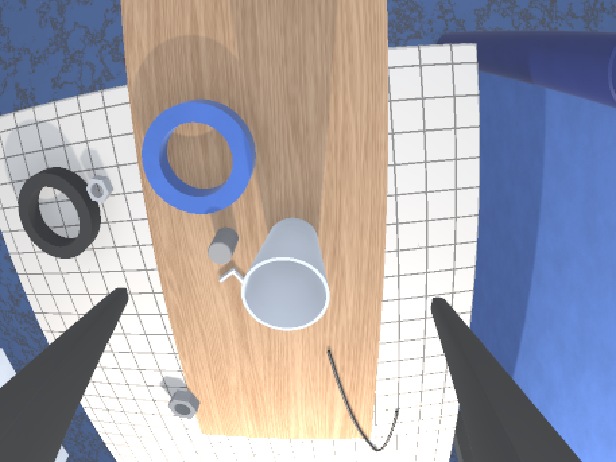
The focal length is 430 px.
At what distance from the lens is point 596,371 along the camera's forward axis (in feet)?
1.794

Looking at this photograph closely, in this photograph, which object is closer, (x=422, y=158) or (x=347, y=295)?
(x=422, y=158)

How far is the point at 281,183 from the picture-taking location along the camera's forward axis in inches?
17.14

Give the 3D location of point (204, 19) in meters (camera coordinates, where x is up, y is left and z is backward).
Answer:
(0.201, 0.100, -0.366)

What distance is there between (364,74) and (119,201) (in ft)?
0.980

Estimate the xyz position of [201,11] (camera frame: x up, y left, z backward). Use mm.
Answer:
(209, 102, -363)

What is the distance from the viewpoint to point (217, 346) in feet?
1.744

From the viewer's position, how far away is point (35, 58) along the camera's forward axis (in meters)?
1.052

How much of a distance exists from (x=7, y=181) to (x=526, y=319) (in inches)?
38.26

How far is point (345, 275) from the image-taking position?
47.9 cm

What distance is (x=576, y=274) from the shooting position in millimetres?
614

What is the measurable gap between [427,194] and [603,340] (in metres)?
0.396

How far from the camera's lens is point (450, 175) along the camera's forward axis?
0.425 m

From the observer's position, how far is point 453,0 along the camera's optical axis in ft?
3.173

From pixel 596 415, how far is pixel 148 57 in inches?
31.29
